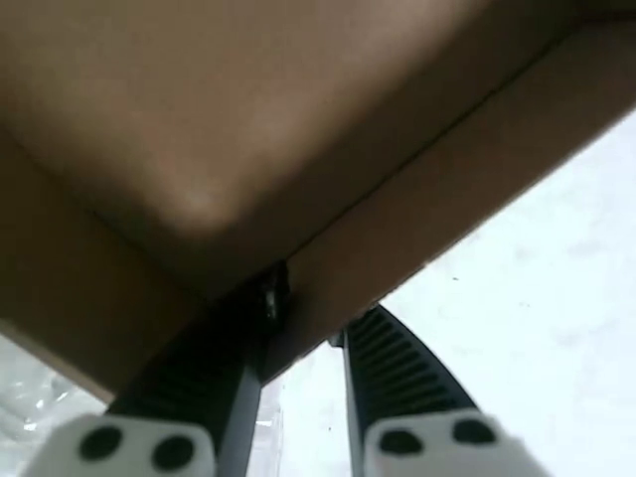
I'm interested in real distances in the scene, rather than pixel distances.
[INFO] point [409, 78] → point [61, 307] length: 11.4 cm
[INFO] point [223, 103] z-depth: 13.3 cm
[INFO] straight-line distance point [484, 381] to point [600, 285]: 5.9 cm
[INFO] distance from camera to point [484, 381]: 18.5 cm
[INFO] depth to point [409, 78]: 13.6 cm
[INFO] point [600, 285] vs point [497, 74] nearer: Point [497, 74]
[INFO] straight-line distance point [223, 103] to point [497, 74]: 8.4 cm
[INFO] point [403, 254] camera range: 11.3 cm
